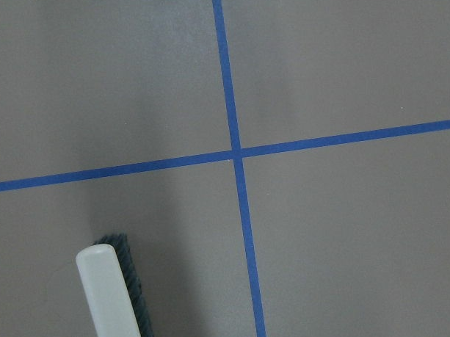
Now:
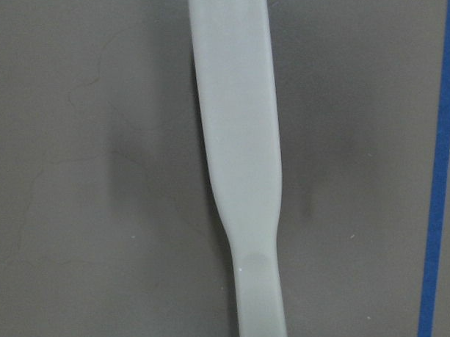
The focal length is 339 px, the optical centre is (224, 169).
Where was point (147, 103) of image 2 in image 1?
[76, 309]
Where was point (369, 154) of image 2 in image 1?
[214, 317]
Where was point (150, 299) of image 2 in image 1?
out of view
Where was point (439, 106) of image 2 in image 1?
[250, 281]
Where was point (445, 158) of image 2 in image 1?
[261, 311]
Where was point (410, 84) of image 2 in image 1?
[230, 272]
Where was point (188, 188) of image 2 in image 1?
out of view
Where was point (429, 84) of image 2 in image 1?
[241, 269]
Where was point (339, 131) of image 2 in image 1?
[194, 306]
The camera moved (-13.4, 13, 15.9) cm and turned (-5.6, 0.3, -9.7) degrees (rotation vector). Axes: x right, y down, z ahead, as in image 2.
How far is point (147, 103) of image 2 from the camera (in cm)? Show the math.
Same point in image 1: (76, 309)
Lens distortion: small
With the camera's turn undone = (76, 309) rotated by (5.6, -0.3, 9.7) degrees = (60, 246)
Parallax in y = 246 - 103 = 143 px
Pixels from centre = 246 - 169 = 77 px
Depth = (focal length × move down - pixels from centre × move ahead) / parallax = (339 × 13 - 77 × 15.9) / 143 = (4407 - 1224.3) / 143 = 3182.7 / 143 = 22.3 cm
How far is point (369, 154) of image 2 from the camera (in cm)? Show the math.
Same point in image 1: (214, 317)
Lens distortion: small
With the camera's turn undone = (214, 317) rotated by (5.6, -0.3, 9.7) degrees = (191, 275)
Parallax in x = 191 - 369 = -178 px
Pixels from centre = 191 - 224 = -33 px
Depth = (focal length × move right - pixels from centre × move ahead) / parallax = (339 × (-13.4) - (-33) × 15.9) / (-178) = (-4542.6 - (-524.7)) / (-178) = -4017.9 / (-178) = 22.6 cm
